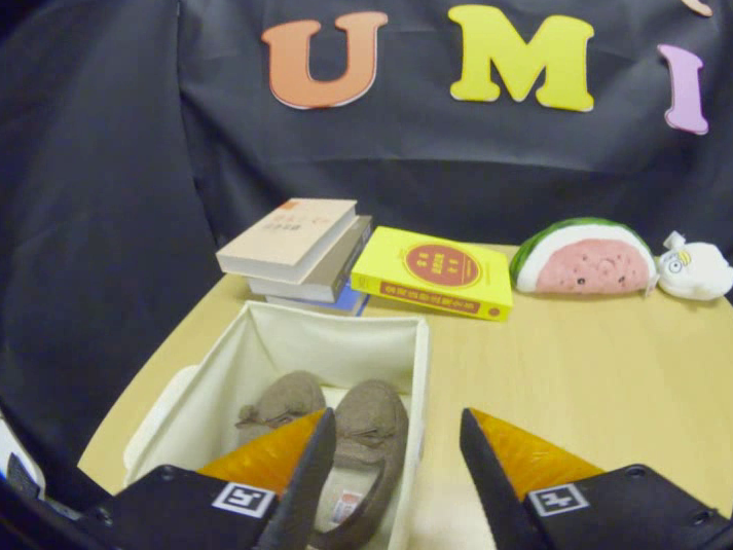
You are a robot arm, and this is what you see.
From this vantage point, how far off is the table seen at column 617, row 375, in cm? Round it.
Roughly 35 cm.
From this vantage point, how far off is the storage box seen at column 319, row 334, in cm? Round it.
Roughly 32 cm.
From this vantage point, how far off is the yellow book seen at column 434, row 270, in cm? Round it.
Roughly 53 cm.
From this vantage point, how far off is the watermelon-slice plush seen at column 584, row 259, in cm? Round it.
Roughly 47 cm.
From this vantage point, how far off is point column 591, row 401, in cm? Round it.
Roughly 32 cm.
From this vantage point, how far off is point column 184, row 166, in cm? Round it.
Roughly 82 cm.
